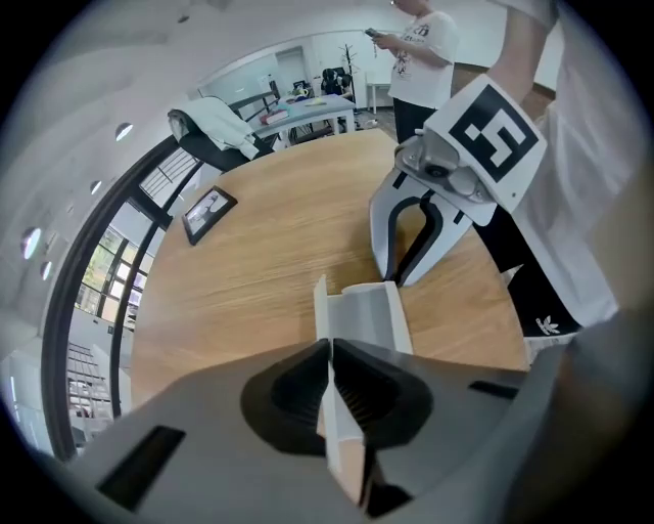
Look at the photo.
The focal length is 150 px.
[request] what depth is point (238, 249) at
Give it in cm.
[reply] 26.8 cm
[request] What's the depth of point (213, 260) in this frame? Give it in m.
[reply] 0.273 m
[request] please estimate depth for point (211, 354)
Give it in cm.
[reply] 18.5 cm
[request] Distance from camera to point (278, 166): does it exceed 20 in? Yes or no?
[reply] no
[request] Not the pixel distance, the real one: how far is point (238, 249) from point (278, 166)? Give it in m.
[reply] 0.284 m
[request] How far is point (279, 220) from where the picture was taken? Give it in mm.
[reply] 279 mm
